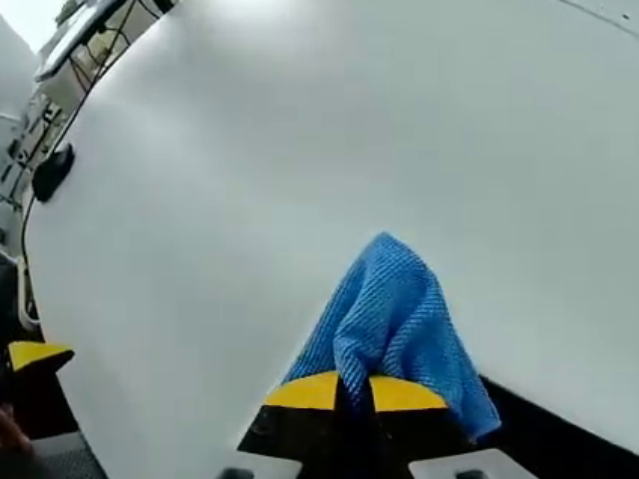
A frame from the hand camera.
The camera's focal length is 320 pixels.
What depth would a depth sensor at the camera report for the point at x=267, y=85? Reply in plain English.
It's about 9.2 inches away.
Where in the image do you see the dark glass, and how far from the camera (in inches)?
I don't see the dark glass anywhere in the frame.
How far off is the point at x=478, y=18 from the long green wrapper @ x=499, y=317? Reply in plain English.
I don't see any long green wrapper in this image.
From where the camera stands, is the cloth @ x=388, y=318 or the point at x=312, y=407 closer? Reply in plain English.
The point at x=312, y=407, by the look of it.
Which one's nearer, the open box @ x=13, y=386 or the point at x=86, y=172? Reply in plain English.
I'd need a view that shows the open box, and this one doesn't.
